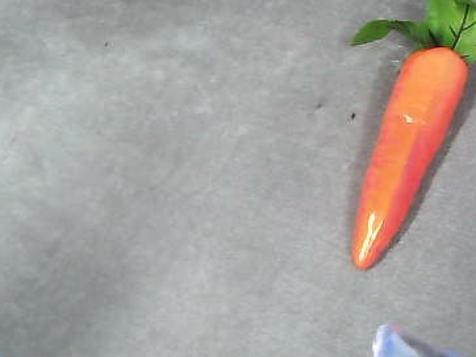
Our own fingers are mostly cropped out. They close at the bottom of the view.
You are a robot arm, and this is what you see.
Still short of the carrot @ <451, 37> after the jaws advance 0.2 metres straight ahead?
yes
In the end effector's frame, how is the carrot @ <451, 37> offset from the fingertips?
The gripper should go 170 millimetres right, 49 millimetres up and 270 millimetres forward.
